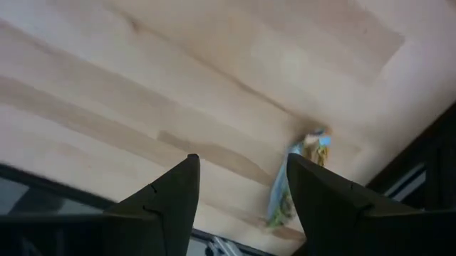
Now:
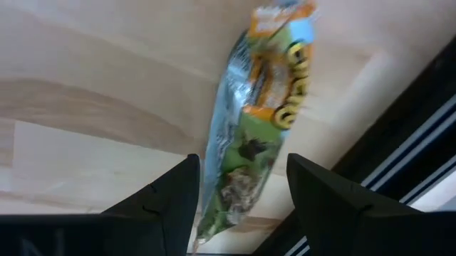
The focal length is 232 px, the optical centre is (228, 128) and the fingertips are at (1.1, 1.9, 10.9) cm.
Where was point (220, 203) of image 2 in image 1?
[280, 211]
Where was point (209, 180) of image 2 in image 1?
[274, 199]
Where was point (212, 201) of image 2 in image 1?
[275, 211]
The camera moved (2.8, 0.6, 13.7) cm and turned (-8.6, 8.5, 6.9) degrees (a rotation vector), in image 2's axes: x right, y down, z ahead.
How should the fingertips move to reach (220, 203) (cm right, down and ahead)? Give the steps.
In image 1: (280, 211)
Lens distortion: small
Corrected for the turn = (280, 211) rotated by (8.6, -8.5, -6.9) degrees = (250, 168)
Parallax in y = 168 - 203 = -35 px
Pixels from centre = 168 - 128 = 40 px
Depth = (focal length * move down - pixels from centre * move ahead) / parallax = (232 * 0.6 - 40 * 13.7) / (-35) = (139.2 - 548) / (-35) = -408.8 / (-35) = 11.7 cm
Right of the camera = (x - centre x) * depth / focal length = (220 - 228) * 11.7 / 232 = -0.4 cm
Down from the camera = (y - centre y) * depth / focal length = (203 - 128) * 11.7 / 232 = 3.8 cm
From the fingertips = (right, down, depth) - fingertips = (-0.4, 3.8, 11.7) - (1.1, 1.9, 10.9) = (-1.5, 1.9, 0.8) cm
If I closed now, would that point be between the fingertips? no
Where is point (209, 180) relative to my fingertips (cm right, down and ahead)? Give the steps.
In image 1: (274, 199)
Lens distortion: small
Corrected for the turn = (274, 199) rotated by (8.6, -8.5, -6.9) degrees = (244, 158)
Parallax in x = 244 - 209 = 35 px
Pixels from centre = 244 - 228 = 16 px
Depth = (focal length * move right - pixels from centre * move ahead) / parallax = (232 * 2.8 - 16 * 13.7) / 35 = (649.6 - 219.2) / 35 = 430.4 / 35 = 12.3 cm
Right of the camera = (x - centre x) * depth / focal length = (209 - 228) * 12.3 / 232 = -1.0 cm
Down from the camera = (y - centre y) * depth / focal length = (180 - 128) * 12.3 / 232 = 2.8 cm
From the fingertips = (right, down, depth) - fingertips = (-1.0, 2.8, 12.3) - (1.1, 1.9, 10.9) = (-2.1, 0.9, 1.4) cm
If I closed now, would that point be between the fingertips? maybe
